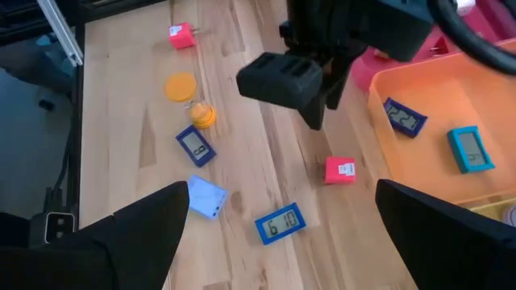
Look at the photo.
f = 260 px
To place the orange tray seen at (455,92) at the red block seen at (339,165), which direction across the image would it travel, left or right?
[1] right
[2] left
[2] left
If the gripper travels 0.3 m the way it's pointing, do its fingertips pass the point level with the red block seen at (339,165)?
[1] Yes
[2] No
[1] Yes
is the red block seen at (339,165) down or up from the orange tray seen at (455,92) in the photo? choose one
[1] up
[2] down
[2] down
